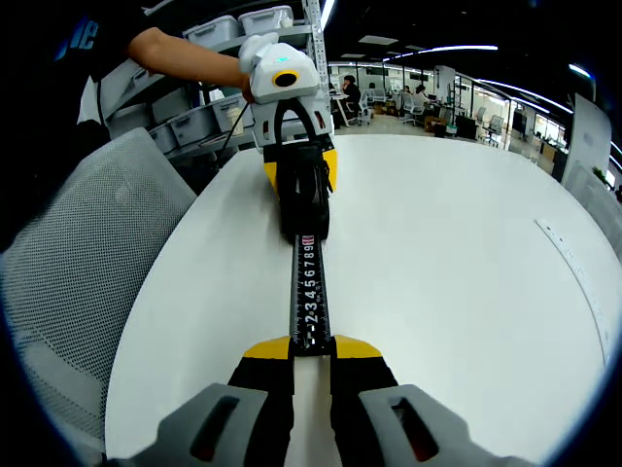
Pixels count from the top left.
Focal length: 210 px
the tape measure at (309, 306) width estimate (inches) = 1.0
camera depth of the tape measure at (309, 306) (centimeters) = 13.9
